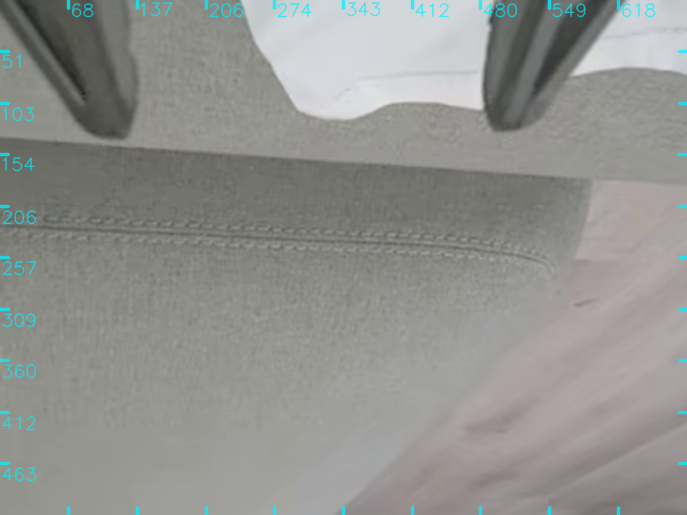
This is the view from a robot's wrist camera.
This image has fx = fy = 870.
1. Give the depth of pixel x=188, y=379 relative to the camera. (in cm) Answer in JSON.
{"value_cm": 49.5}
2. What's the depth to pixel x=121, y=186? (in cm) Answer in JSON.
{"value_cm": 40.3}
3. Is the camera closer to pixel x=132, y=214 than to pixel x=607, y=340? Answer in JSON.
{"value": true}
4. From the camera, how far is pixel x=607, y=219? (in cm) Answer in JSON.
{"value_cm": 111.1}
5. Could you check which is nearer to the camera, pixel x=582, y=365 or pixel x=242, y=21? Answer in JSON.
{"value": "pixel x=242, y=21"}
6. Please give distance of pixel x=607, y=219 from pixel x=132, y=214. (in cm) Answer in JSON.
{"value_cm": 82.9}
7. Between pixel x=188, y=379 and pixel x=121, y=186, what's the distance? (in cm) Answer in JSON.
{"value_cm": 13.9}
